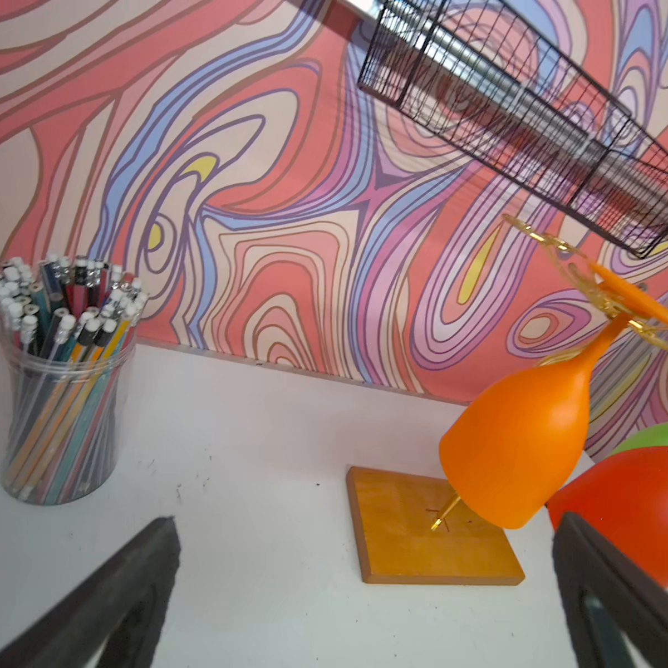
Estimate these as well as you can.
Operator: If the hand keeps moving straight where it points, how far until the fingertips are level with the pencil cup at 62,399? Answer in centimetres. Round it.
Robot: 16cm
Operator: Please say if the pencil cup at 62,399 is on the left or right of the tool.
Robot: left
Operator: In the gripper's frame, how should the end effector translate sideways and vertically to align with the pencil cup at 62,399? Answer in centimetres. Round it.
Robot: left: 21cm and down: 8cm
